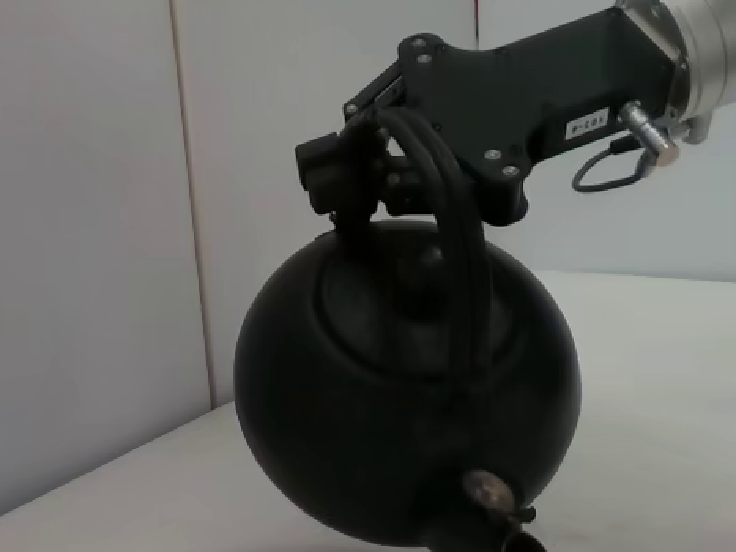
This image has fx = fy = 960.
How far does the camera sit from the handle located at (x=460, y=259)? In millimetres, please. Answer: Its depth is about 282 millimetres.
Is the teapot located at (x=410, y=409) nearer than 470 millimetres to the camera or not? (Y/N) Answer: Y
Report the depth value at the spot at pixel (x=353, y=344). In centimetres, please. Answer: Estimated at 30.1 centimetres.
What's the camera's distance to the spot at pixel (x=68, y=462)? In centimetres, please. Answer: The depth is 53.3 centimetres.
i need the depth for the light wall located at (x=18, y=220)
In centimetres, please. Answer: About 49.2 centimetres.
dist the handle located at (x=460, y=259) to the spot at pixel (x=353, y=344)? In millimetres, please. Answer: Close to 46 millimetres.
